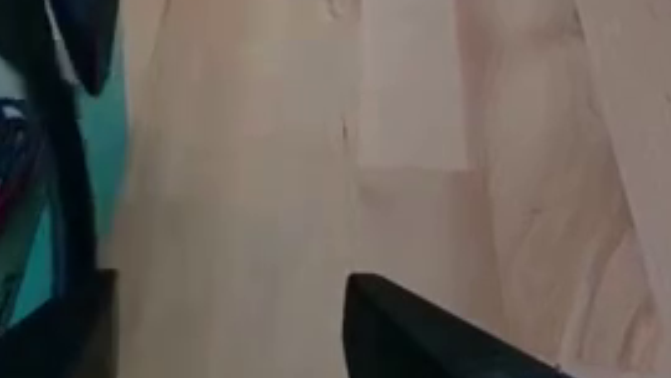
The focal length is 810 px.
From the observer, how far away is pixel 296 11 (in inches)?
14.96

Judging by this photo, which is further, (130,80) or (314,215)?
(130,80)

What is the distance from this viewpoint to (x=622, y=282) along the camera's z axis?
0.29 m

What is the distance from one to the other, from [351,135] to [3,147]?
13.8cm

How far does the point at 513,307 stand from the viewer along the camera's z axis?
0.915 ft

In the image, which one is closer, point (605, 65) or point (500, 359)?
point (500, 359)

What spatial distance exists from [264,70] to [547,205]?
12.8 cm

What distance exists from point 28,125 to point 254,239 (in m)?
0.10

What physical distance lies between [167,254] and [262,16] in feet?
0.46

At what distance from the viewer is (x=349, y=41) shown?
0.37 meters

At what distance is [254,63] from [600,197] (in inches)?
5.82

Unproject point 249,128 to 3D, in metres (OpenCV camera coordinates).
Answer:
(-0.036, -0.025, 0.331)

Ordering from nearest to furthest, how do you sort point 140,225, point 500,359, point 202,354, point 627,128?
point 500,359 → point 202,354 → point 140,225 → point 627,128

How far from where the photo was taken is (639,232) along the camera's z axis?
30.0cm

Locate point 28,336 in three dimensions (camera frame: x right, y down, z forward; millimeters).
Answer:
(-31, 15, 78)

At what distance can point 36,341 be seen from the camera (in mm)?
77

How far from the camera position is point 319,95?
1.126 feet

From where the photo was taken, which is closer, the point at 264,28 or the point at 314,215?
the point at 314,215

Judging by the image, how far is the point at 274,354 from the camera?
0.867 ft

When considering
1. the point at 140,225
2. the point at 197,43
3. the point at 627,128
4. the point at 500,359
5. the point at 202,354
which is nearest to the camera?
the point at 500,359

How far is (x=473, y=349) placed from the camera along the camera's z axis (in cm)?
8.5

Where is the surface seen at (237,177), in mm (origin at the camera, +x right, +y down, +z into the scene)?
(-39, -4, 313)

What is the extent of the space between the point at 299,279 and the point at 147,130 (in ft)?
0.32
